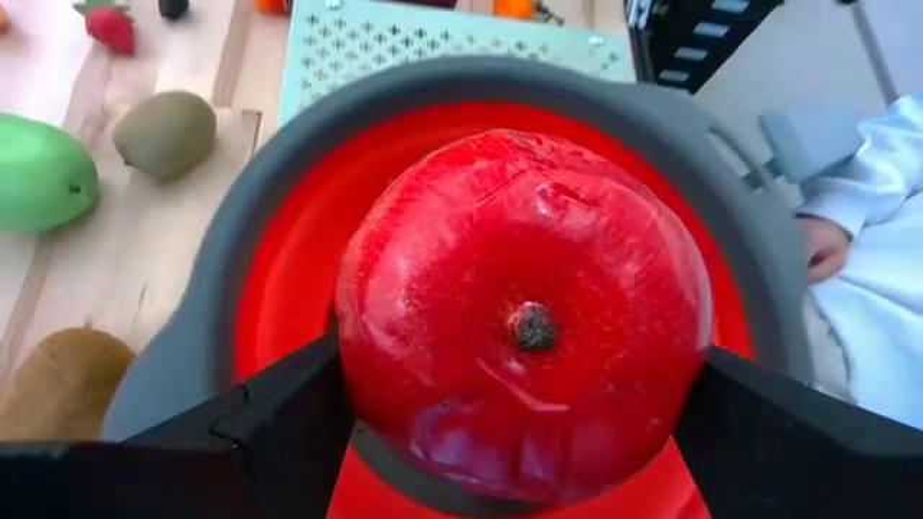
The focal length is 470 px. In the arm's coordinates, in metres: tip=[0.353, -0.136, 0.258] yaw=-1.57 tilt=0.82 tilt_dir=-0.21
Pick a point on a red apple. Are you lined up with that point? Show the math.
Red apple: pixel (522, 312)
Going straight down, the gripper lands at: (508, 345)
Offset right in the picture ~ -0.008 m, ignoring height (the point only appears right of the landing spot because of the viewpoint)
Offset up in the picture ~ -0.005 m, ignoring height (the point only appears above the landing spot because of the viewpoint)
Picture right, in the arm's axes = (cos(yaw), sin(yaw)) = (cos(-1.57), sin(-1.57)) = (0.001, -1.000)
Picture up, in the arm's axes = (-sin(yaw), cos(yaw)) = (1.000, 0.001)
Move = offset right * picture right + offset up * picture up = -0.008 * (0.001, -1.000) + (-0.005) * (1.000, 0.001) = (-0.005, 0.008) m
New position = tip + move = (0.353, -0.136) + (-0.005, 0.008) = (0.348, -0.128) m
Length of the move = sqrt((-0.005)**2 + 0.008**2) = 0.009 m
Lined up (within 0.02 m)? 0.009 < 0.02, so yes
